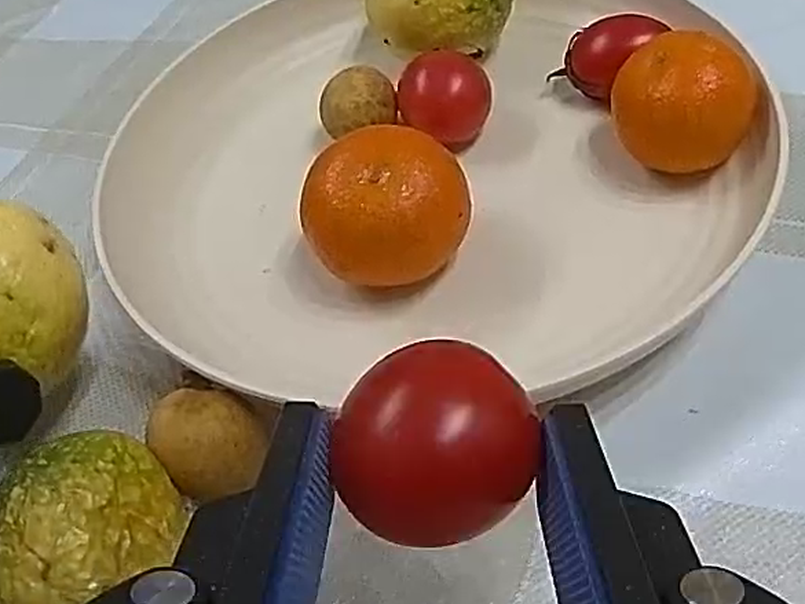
**Looking at the red tomato at <434, 439>, how wide is it? Reply in plain English.**
From the image, the width of the red tomato at <434, 439> is estimated at 0.029m.

**Compare the depth of the plate and the red tomato at <434, 439>. Which is farther? Reply in plain English.**
Ranking the plate and the red tomato at <434, 439> by depth, the farther comes out as the plate.

**Tell me the distance from the viewpoint to the small brown fruit at <358, 98>. Reply in plain English.**
Measured from the camera, the small brown fruit at <358, 98> is 0.250m away.

